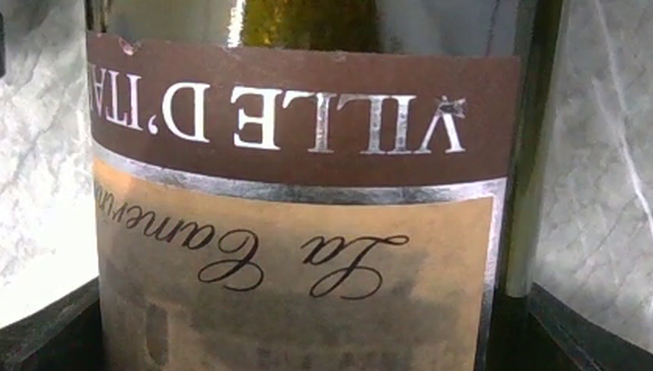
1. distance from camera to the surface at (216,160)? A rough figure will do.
I'd estimate 8 cm.
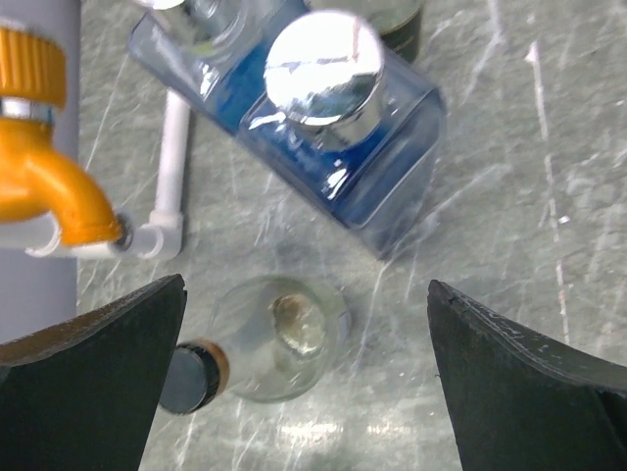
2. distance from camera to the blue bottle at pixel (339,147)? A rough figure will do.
I'd estimate 14 cm.
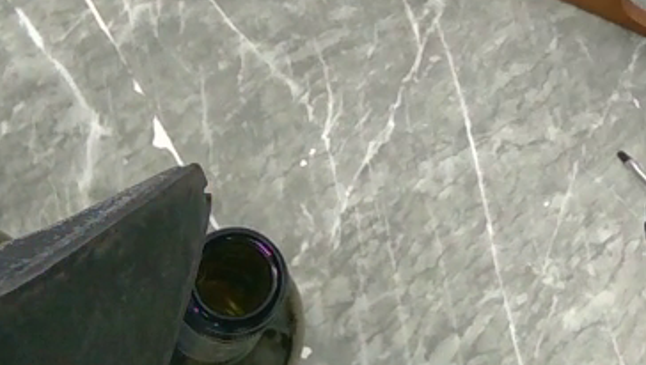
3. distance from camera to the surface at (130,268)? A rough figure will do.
I'd estimate 12 cm.
